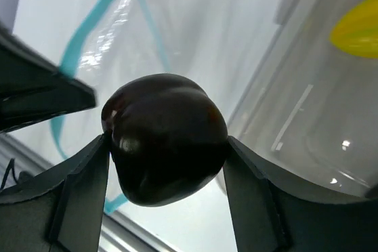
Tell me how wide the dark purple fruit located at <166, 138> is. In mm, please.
Just about 57 mm.
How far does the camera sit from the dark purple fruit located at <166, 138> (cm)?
The dark purple fruit located at <166, 138> sits about 11.5 cm away.
